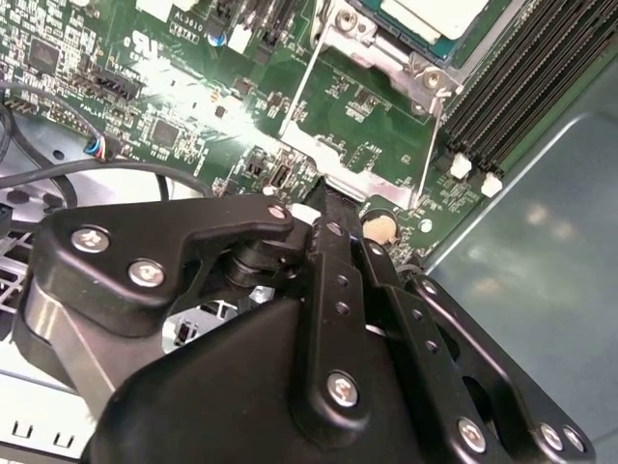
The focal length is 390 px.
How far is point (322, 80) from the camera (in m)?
0.175
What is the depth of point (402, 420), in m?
0.071
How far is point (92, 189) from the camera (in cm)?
21.8
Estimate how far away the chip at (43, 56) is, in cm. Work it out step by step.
Actual span ≈ 1.2 cm
Endpoints: (37, 69), (49, 45)
Apparent span = √((49 − 37)² + (69 − 45)²) = 27 px
Distance = focal length × actual span ÷ apparent span = 390 × 1.2 ÷ 27 = 17.3 cm
